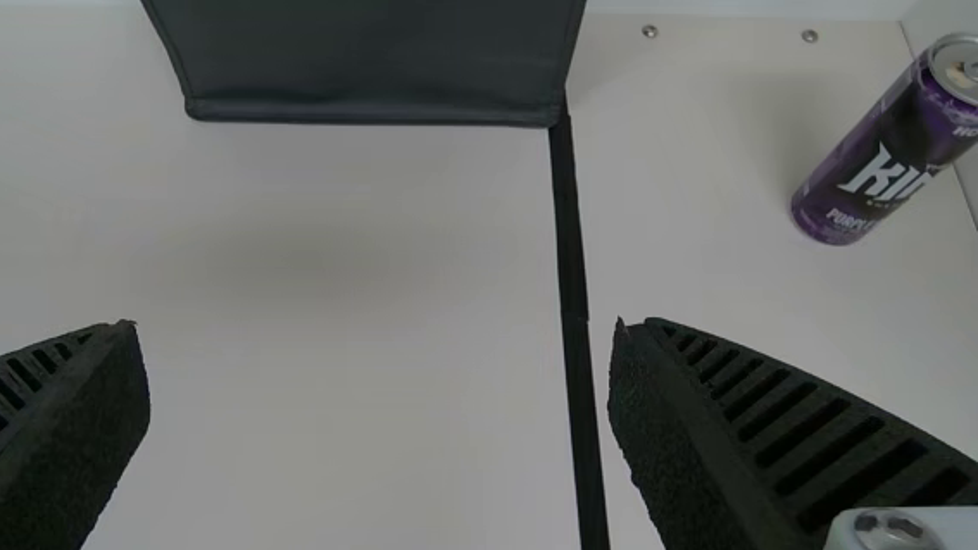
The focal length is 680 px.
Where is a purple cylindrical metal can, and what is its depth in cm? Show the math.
Location: (918, 128)
Edge pixels: (868, 112), (933, 176)
Size in the image = sqrt((933 - 868)^2 + (176 - 112)^2) = 91 px
Real size: about 5.5 cm
Distance from the camera = focal length * real size / size in the image = 680 * 5.5 / 91 = 41.1 cm
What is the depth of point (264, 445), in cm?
43.0
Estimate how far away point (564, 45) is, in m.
0.47
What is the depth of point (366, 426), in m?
0.44
